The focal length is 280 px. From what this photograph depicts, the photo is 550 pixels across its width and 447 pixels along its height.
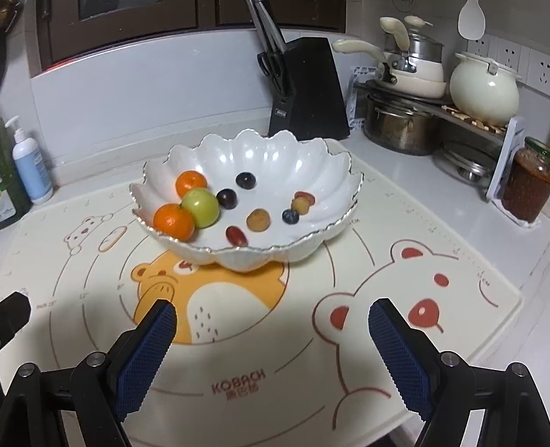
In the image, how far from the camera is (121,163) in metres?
0.515

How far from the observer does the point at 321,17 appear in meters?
0.582

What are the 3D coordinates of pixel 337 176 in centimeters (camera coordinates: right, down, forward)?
(8.6, -6.5, 36.9)

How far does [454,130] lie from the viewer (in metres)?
0.543

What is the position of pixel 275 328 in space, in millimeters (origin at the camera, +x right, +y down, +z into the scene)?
(0, 96, 241)

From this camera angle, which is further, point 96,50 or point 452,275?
point 96,50

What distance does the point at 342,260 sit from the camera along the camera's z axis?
1.018 ft

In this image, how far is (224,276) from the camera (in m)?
0.291

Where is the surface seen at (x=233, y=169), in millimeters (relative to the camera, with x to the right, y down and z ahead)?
(-67, -87, 437)

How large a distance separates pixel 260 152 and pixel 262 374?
33.7 centimetres

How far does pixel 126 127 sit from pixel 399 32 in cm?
57.0

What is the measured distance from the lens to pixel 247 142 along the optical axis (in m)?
0.442

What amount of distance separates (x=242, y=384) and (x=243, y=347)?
0.116 ft

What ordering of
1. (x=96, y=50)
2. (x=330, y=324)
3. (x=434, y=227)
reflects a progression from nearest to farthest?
(x=330, y=324) → (x=434, y=227) → (x=96, y=50)

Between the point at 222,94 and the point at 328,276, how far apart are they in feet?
1.508

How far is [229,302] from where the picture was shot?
0.867ft

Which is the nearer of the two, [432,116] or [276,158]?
[276,158]

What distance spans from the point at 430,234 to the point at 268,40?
1.470ft

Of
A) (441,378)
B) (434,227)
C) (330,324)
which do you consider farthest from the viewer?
(434,227)

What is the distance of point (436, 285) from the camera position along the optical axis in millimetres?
272

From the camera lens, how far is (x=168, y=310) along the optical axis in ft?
0.341

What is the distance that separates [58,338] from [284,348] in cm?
23.9

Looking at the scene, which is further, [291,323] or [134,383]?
[291,323]
